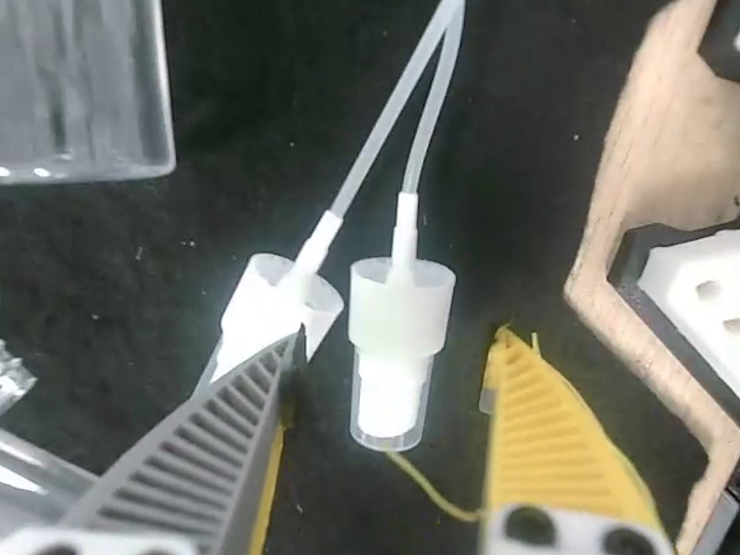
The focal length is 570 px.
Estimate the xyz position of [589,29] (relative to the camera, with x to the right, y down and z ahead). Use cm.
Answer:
(5.2, -5.8, 13.7)

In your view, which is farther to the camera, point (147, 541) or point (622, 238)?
point (622, 238)

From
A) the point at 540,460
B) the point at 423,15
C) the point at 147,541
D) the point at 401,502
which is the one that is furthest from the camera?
the point at 401,502

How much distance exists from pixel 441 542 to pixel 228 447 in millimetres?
93

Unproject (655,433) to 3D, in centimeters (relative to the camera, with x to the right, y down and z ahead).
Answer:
(7.6, 4.2, 15.6)

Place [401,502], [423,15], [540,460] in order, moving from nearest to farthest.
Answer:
[540,460], [423,15], [401,502]

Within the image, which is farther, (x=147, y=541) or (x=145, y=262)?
(x=145, y=262)

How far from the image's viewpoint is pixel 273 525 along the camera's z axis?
165mm

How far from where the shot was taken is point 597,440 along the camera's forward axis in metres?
0.10

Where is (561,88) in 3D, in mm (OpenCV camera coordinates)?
(46, -46, 139)

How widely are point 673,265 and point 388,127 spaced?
0.07 m

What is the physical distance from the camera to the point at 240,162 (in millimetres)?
145

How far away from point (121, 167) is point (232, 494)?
92 millimetres

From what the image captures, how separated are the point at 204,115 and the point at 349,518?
116mm

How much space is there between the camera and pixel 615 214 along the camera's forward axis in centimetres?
14.6

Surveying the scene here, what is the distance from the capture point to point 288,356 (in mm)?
121

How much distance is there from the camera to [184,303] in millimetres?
153

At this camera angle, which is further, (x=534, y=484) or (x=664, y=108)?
(x=664, y=108)

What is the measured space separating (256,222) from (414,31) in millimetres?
61

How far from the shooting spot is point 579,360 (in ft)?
0.50

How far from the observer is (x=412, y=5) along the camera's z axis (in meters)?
0.14

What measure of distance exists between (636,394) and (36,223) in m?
0.16

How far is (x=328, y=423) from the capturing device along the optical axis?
0.16m
